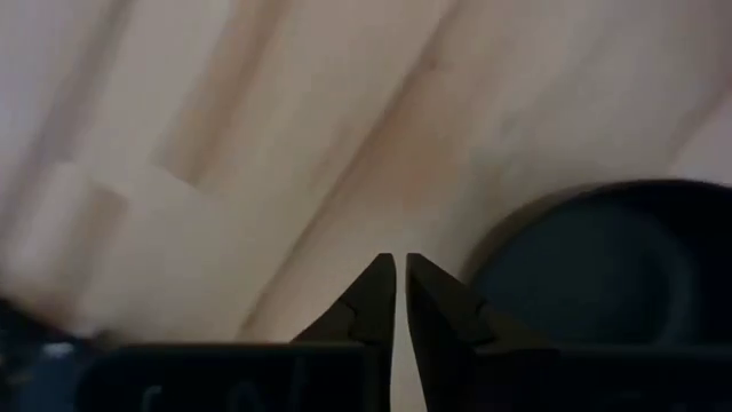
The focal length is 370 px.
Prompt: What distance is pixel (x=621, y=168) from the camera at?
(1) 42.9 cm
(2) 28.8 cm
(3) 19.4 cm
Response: (3)

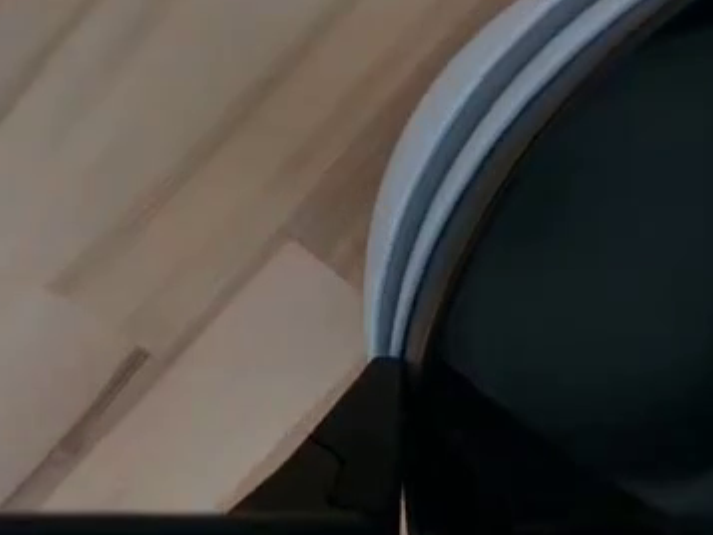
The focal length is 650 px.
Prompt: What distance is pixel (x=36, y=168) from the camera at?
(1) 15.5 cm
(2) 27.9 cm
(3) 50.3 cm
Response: (1)

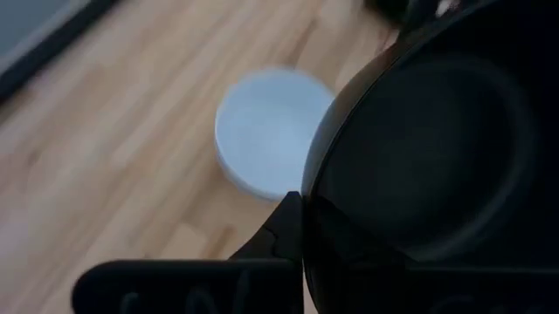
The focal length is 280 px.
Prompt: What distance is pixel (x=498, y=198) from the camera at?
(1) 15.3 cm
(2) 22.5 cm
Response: (1)

